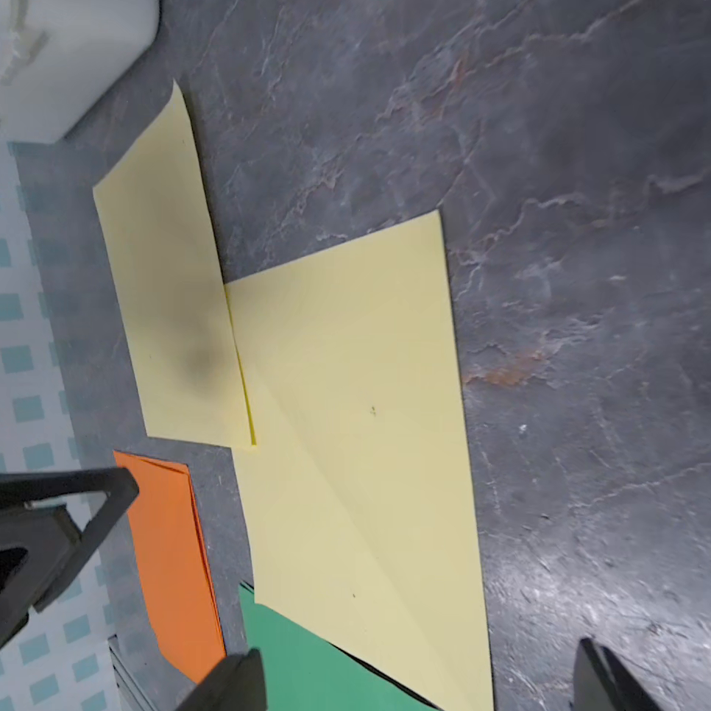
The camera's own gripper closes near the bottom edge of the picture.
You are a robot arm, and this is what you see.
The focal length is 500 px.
Give the up/down error between the gripper's forward axis and the pale yellow sheet at [152, 211], measured in the wrist camera view.
1) 5 cm up
2) 5 cm down
Answer: 1) 5 cm up
Is the pale yellow sheet at [152, 211] right of the gripper or left of it?
1) right
2) left
Answer: 2) left
How far does the hand have to reach forward to get level with the pale yellow sheet at [152, 211]?
1) 55 cm
2) 28 cm
Answer: 2) 28 cm
